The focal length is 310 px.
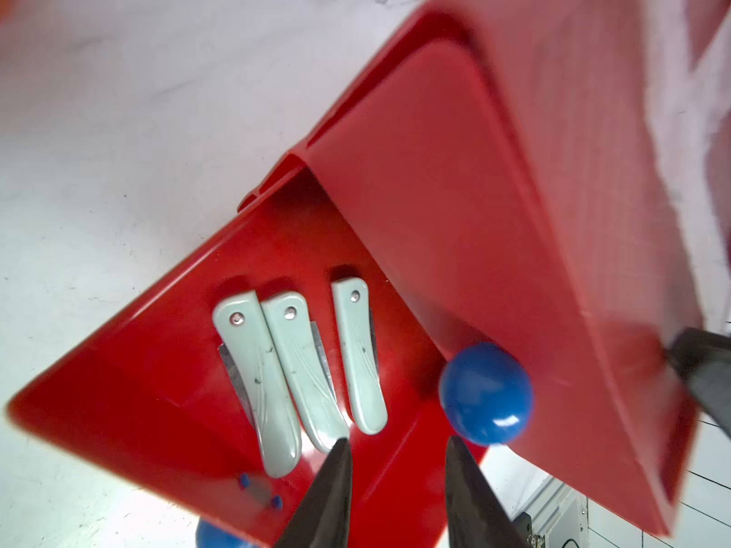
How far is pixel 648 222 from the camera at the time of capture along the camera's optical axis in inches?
3.30

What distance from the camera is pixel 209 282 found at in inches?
5.95

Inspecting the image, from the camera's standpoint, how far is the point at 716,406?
0.104m

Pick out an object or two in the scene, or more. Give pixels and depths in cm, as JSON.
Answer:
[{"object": "blue knob", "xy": [485, 393], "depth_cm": 9.3}]

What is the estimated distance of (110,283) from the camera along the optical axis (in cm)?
19.5

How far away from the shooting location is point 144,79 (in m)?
0.198

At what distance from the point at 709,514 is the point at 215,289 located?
28.38 inches

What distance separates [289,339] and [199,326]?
4.3cm

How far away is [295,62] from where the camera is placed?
246 mm

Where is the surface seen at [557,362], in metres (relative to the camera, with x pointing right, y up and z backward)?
(0.058, -0.025, -0.089)

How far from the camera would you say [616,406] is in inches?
3.34

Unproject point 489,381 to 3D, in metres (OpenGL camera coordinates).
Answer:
(0.039, -0.031, -0.093)

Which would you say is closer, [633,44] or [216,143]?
[633,44]

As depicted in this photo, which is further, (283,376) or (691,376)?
(283,376)

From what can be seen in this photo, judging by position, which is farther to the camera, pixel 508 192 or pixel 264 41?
pixel 264 41

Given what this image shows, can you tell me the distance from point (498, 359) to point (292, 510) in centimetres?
13.8

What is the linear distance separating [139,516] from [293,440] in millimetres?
129

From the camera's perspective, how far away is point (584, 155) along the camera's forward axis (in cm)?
6.6
